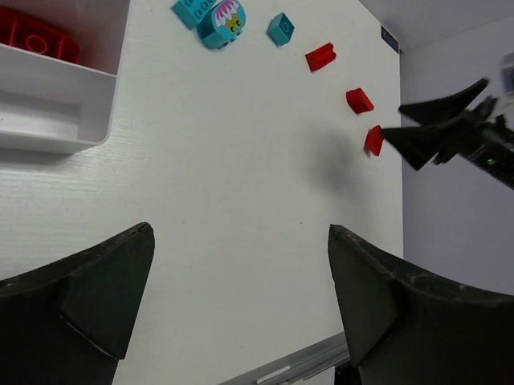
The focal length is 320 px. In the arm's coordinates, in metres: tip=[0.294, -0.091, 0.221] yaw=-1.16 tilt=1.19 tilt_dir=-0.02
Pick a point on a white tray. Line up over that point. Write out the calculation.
White tray: at (56, 102)
Spot straight below the gripper: (89, 231)
Error right in the image ≈ -0.038 m
Error up in the image ≈ 0.114 m
Image right, in the arm's axes = (cos(yaw), sin(yaw)) = (cos(-1.16), sin(-1.16)) = (0.399, -0.917)
Image up, in the arm's axes = (-sin(yaw), cos(yaw)) = (0.917, 0.399)
Move = error right · image right + error up · image up = -0.038 · (0.399, -0.917) + 0.114 · (0.917, 0.399) = (0.089, 0.080) m
Goal = tip + move = (0.294, -0.091) + (0.089, 0.080) = (0.383, -0.011) m
Distance to move = √(0.089² + 0.080²) = 0.120 m
Lined up before the move (within 0.02 m)? 0.120 ≥ 0.02, so no
